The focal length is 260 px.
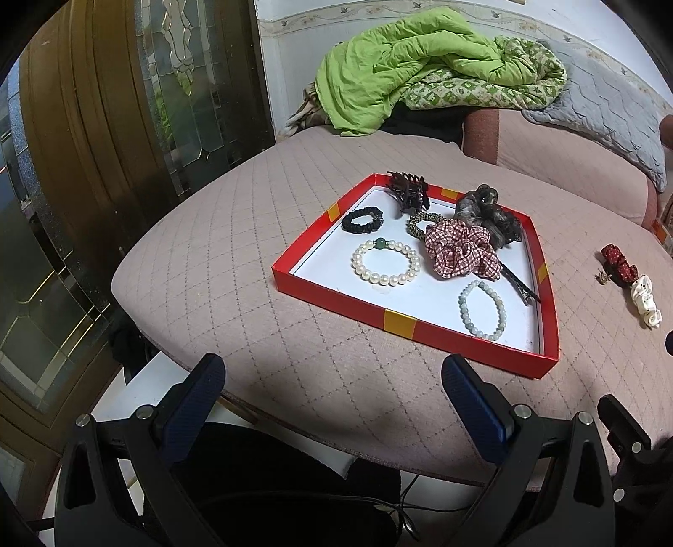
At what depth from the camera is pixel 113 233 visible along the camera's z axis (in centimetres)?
56.1

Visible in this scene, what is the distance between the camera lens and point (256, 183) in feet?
1.559

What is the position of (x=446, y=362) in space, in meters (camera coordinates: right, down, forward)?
(0.049, 0.035, 0.103)

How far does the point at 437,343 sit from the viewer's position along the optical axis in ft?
0.619

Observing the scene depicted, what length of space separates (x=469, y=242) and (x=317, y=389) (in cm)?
19.4

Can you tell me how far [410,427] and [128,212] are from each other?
34.46 inches

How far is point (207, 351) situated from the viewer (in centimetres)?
22.4

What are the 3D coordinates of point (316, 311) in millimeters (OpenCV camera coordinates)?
(-16, 26, 234)

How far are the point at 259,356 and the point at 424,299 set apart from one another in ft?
0.513

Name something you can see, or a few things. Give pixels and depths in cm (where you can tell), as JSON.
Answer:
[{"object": "red tray", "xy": [328, 290], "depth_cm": 21.0}, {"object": "red checked scrunchie", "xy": [461, 251], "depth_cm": 22.8}, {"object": "dark sheer scrunchie", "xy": [488, 213], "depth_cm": 26.4}, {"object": "dark hair clip", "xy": [520, 282], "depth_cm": 22.7}, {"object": "white pearl bracelet", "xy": [386, 262]}, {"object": "pale green bead bracelet", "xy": [483, 310]}]

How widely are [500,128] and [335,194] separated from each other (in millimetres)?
558

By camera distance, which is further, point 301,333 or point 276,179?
point 276,179

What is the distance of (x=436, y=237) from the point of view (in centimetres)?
25.1

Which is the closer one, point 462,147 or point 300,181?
point 300,181

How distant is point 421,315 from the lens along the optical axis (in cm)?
21.6

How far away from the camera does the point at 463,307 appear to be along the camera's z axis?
0.213 m

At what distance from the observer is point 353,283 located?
0.248m

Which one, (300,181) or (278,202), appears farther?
(300,181)
